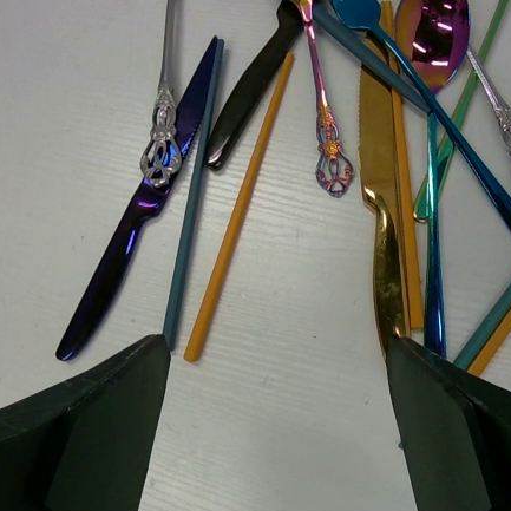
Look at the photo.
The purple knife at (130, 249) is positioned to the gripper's left.
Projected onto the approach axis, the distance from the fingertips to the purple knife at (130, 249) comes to 4.3 inches.
